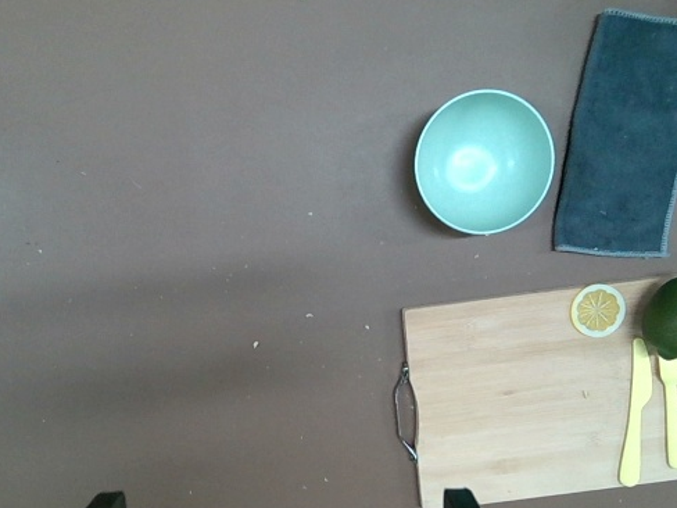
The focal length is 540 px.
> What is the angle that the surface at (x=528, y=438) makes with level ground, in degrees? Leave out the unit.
0
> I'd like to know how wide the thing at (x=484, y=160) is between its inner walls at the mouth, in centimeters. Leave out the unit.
12.5
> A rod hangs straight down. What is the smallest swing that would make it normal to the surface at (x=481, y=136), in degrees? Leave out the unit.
19
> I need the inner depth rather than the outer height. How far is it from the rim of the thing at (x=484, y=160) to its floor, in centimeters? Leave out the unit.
3.6
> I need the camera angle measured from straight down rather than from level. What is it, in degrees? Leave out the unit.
5
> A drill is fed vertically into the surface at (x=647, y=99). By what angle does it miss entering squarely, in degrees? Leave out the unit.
1
